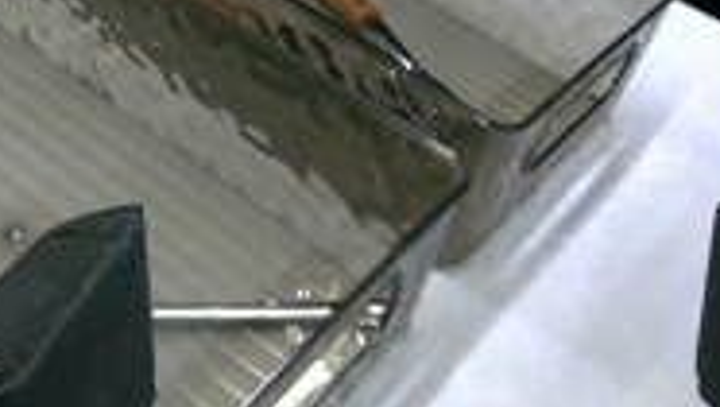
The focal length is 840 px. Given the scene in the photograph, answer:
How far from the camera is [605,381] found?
1.009ft

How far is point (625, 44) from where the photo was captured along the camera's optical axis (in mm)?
329

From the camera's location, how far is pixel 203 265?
1.016 ft

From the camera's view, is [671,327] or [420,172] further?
[671,327]

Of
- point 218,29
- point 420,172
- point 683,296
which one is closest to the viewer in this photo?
point 420,172

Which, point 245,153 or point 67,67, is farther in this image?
point 67,67

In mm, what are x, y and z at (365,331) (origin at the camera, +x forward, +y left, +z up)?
(261, -2, -40)

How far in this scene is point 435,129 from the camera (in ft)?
0.940

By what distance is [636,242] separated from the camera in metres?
0.359

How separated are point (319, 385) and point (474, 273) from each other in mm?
106

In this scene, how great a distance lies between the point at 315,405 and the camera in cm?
24.8

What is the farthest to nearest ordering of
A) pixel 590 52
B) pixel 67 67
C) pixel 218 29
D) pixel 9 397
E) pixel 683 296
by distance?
pixel 590 52 > pixel 67 67 > pixel 683 296 > pixel 218 29 > pixel 9 397

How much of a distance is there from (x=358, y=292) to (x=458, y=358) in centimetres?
9.8

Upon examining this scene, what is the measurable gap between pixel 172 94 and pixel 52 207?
63 mm

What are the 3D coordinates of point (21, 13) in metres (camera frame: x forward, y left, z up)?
(0.367, 0.148, 0.083)

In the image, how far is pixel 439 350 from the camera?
304 millimetres

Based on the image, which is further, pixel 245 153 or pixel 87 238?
pixel 245 153

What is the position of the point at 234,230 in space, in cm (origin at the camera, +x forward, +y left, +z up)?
(32.4, 4.8, -1.0)

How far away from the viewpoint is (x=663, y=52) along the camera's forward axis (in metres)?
0.458

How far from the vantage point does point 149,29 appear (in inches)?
12.55

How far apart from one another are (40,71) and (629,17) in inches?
10.45

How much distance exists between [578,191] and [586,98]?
0.043m

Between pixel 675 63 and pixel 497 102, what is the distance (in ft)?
0.383
